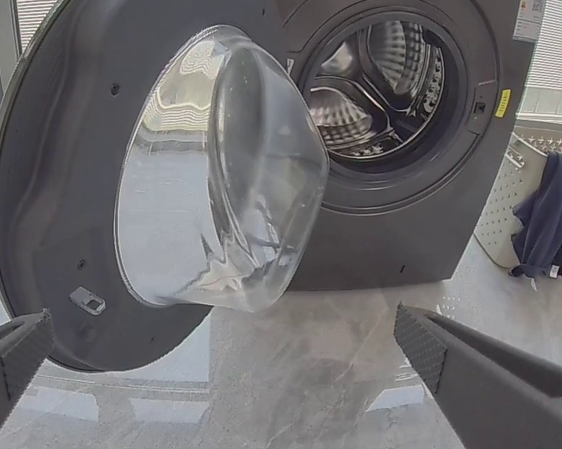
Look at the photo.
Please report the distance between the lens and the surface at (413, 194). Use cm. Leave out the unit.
72.5
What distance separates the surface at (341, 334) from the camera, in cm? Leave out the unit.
78.8
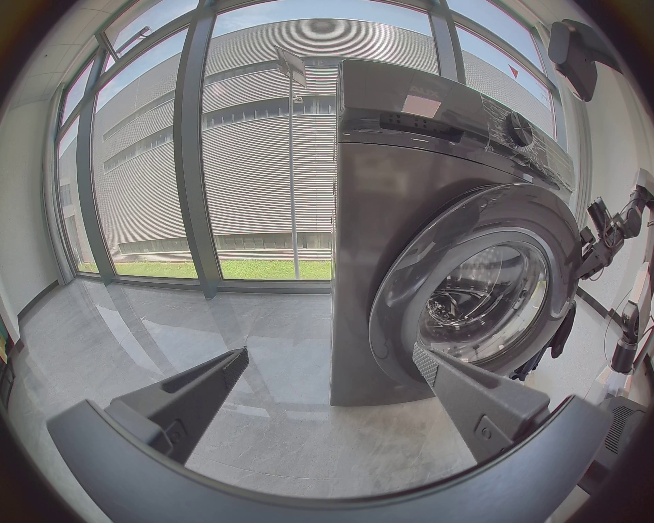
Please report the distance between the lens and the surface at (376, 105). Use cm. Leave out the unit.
16.0
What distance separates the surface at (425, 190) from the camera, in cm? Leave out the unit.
21.0
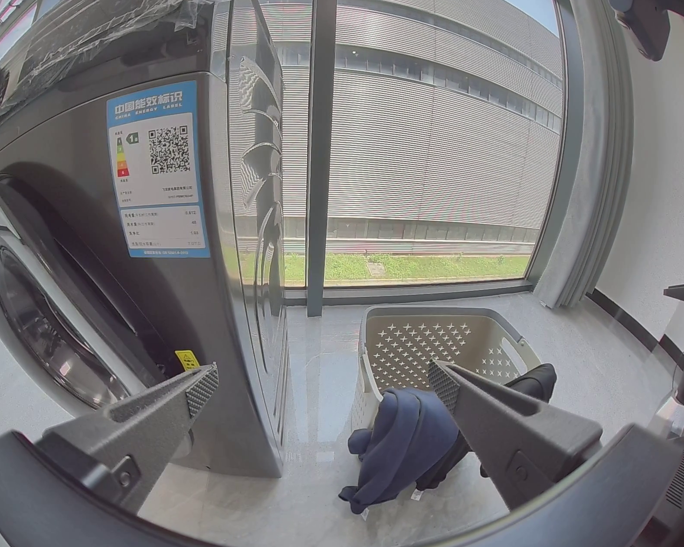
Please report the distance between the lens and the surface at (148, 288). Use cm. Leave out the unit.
13.5
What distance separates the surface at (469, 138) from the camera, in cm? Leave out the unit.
85.7
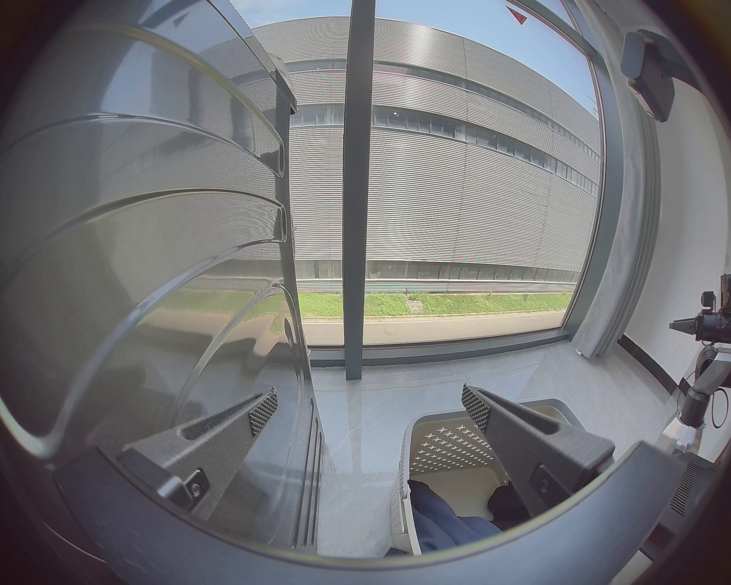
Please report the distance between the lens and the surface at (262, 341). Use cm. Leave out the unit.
18.3
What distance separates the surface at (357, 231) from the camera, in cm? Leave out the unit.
53.8
